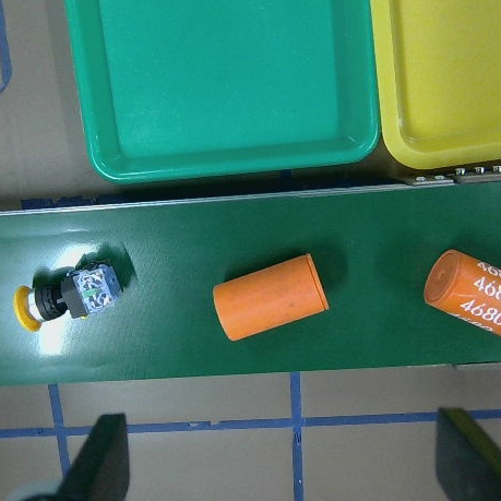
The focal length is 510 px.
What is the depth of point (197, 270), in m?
0.415
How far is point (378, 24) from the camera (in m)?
0.407
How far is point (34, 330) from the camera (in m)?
0.415
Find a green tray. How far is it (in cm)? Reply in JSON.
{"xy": [211, 75], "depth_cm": 44.4}
